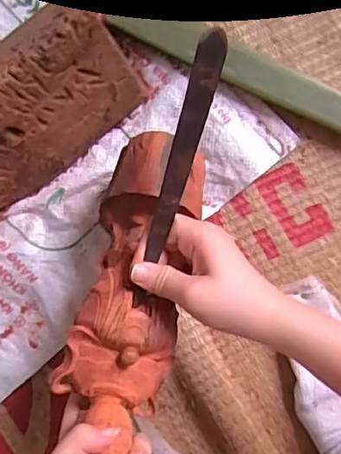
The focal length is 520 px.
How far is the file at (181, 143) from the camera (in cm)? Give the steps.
Endpoints: (217, 28), (153, 261)
True size ≈ 16.7 cm
Apparent size = sqrt((217 - 153)^2 + (261 - 28)^2) = 242 px
Distance from the camera = focal length * true size / apparent size = 520 * 16.7 / 242 = 35.9 cm
